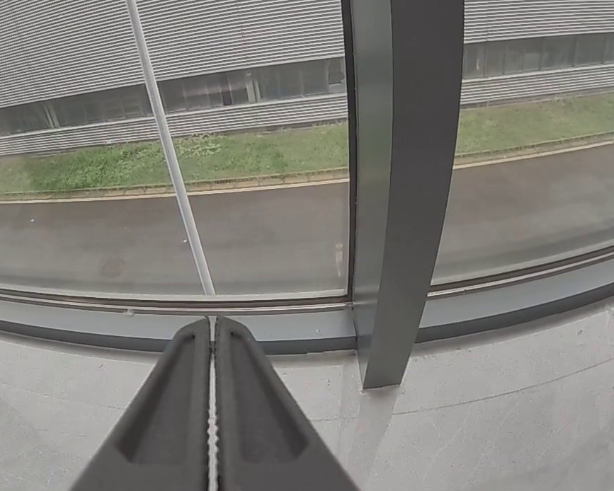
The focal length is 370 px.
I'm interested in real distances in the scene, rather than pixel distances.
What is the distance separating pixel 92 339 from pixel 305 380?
43.5cm

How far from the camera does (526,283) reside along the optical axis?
761 mm

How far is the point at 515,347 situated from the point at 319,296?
1.304 feet

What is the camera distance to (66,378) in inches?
26.37

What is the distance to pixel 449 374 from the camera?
69.2 cm

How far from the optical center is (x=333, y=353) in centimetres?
72.6

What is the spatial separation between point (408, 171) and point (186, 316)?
1.804ft

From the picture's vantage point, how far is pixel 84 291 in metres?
0.736

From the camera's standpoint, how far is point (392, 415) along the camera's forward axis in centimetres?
64.6

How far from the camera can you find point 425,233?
42.3cm

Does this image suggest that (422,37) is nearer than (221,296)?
Yes

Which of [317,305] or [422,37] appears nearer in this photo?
[422,37]

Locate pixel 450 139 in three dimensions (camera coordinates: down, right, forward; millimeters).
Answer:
(-93, 141, 341)

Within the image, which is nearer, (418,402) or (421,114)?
(421,114)

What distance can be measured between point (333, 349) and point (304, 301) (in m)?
0.109

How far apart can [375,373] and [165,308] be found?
41.8 centimetres

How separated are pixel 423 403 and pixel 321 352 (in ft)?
0.667

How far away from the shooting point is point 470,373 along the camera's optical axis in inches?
27.10

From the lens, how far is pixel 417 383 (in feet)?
2.242

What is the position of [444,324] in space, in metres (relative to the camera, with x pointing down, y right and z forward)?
(0.154, 0.258, 0.718)

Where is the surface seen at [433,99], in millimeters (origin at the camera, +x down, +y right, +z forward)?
(-122, 118, 311)
